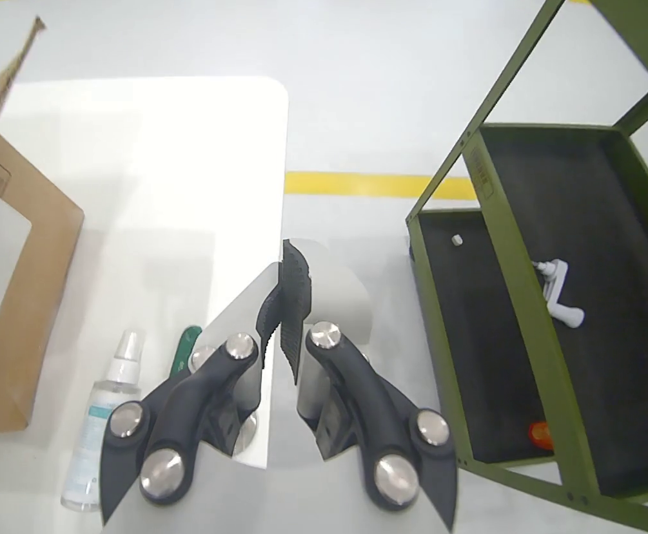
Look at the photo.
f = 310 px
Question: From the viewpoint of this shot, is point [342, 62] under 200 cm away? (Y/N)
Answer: Y

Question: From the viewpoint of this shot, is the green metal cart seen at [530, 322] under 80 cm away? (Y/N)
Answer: Y

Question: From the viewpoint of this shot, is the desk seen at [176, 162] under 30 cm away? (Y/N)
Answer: N

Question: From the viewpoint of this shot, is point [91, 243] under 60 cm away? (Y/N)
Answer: Y

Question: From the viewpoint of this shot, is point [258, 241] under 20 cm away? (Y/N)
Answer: N

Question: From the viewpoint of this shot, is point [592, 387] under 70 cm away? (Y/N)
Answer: Y

